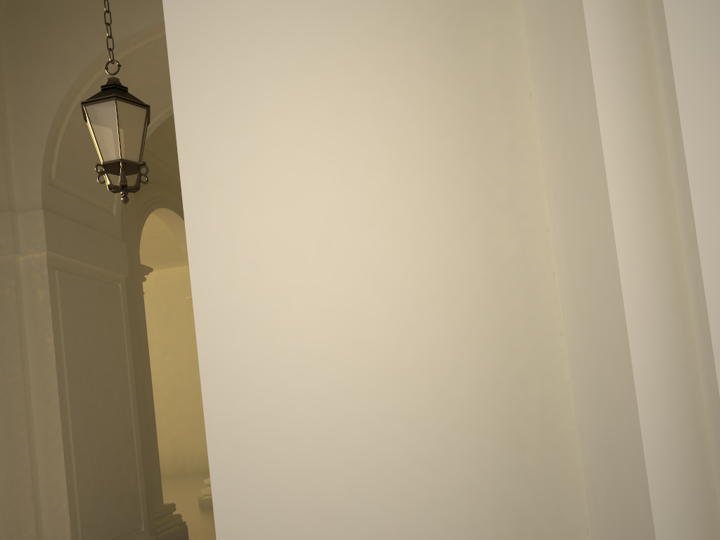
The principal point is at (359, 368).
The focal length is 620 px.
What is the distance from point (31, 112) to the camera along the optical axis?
6.21 metres

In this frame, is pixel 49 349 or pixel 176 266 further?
pixel 176 266

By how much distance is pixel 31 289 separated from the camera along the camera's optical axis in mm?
6146

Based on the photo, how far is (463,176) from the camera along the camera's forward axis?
90 cm

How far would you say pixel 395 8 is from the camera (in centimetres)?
93

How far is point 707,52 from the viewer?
1.55ft

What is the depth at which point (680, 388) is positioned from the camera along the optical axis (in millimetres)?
502

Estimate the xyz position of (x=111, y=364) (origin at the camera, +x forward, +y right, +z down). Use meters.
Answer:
(7.00, -2.83, -0.04)

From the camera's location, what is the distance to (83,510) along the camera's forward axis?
6.21m

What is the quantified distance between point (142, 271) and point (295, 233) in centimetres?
944

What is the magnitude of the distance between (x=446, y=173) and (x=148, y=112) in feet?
13.3

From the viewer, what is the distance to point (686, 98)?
474mm

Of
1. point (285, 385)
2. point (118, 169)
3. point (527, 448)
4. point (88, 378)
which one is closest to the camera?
point (527, 448)

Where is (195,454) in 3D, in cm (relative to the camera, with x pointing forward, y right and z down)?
(1965, -526, 276)

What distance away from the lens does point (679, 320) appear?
19.8 inches

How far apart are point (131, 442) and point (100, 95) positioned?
13.8 ft

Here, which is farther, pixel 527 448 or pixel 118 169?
pixel 118 169

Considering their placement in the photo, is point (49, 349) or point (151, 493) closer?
point (49, 349)

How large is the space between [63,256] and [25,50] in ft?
6.86

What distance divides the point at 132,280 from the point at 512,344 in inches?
357

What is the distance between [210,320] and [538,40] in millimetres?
601

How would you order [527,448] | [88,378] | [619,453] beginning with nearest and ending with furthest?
1. [619,453]
2. [527,448]
3. [88,378]

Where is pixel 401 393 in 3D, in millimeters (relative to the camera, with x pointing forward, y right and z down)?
(908, 61, 37)
